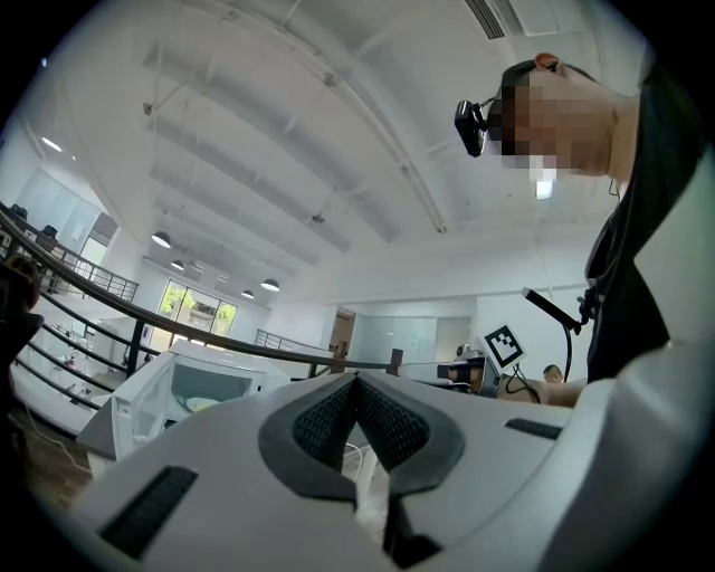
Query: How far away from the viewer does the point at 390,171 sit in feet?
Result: ~7.5 feet
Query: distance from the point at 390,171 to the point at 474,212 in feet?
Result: ~5.2 feet
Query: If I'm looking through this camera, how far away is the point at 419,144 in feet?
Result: ~5.5 feet
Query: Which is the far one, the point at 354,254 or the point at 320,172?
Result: The point at 354,254
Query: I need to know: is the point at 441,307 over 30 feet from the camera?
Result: No
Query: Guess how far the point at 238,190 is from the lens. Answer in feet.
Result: ~10.3 feet
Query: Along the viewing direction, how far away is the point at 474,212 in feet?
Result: ~7.9 feet
